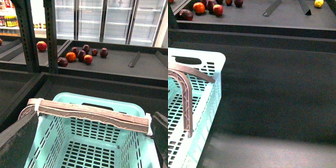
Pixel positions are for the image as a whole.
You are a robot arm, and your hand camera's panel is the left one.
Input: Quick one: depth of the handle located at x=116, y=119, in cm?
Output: 25.4 cm
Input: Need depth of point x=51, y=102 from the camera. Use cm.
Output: 28.4 cm
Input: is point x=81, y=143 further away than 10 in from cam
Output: yep
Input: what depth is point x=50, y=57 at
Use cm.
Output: 81.9 cm
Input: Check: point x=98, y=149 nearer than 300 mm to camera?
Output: nope
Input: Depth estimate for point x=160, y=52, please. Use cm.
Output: 141.6 cm
